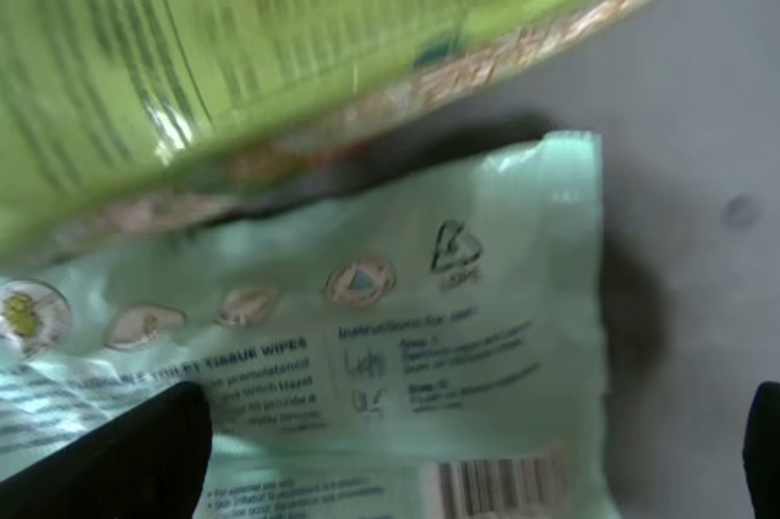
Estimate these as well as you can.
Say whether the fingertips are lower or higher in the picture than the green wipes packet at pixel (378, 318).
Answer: lower
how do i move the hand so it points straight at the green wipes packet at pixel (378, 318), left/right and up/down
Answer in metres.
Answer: left 0.015 m and up 0.010 m
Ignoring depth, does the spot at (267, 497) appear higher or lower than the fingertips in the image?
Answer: lower
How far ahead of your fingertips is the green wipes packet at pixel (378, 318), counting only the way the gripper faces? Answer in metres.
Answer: about 0.013 m
